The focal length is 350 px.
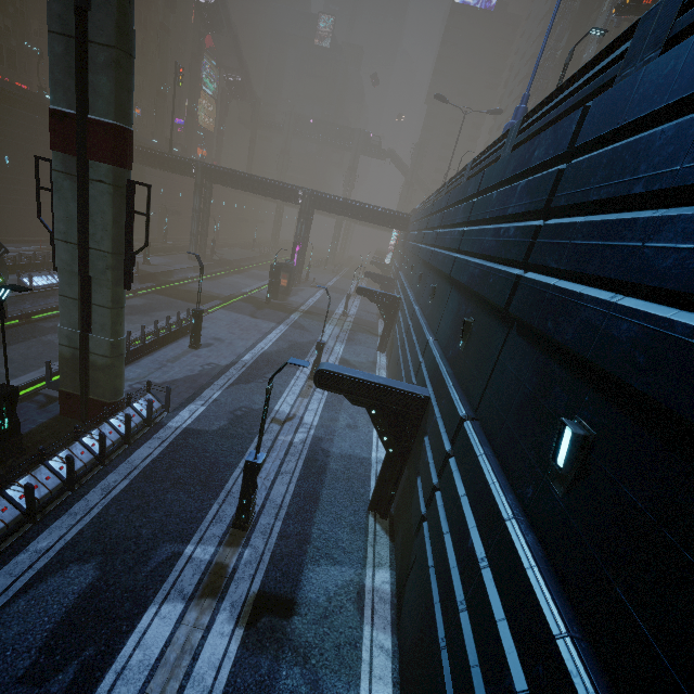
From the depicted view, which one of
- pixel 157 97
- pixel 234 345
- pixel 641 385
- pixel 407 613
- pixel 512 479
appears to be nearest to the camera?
pixel 641 385

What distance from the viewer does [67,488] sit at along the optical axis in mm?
10180

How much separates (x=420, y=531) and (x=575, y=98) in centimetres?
1007

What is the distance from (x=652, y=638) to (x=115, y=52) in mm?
14730

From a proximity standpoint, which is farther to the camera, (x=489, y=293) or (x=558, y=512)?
(x=489, y=293)

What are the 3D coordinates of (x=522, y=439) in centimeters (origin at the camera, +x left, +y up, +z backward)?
(-270, -143, -536)

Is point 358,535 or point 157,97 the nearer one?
point 358,535

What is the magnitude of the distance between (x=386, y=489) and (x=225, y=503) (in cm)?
535

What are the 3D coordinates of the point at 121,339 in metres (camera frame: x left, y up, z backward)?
(7.90, 0.25, -12.18)

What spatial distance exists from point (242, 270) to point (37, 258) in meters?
26.1

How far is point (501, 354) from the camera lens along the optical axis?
6.91 m

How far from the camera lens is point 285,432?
15.5m

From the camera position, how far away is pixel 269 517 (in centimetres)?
1105

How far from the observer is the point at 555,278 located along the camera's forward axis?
5613 mm

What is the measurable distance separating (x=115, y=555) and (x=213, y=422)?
643cm

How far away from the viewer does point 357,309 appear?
42500 mm

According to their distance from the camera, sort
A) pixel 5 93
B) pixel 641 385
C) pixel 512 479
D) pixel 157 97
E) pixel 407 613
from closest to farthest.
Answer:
pixel 641 385
pixel 512 479
pixel 407 613
pixel 5 93
pixel 157 97

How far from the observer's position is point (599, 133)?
504 centimetres

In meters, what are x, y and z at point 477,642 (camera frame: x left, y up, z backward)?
(-1.79, -4.04, -4.75)

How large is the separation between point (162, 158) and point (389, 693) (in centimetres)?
5193

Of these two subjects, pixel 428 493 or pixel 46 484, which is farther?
pixel 46 484

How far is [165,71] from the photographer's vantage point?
56.4 m

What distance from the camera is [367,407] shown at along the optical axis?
1110 centimetres
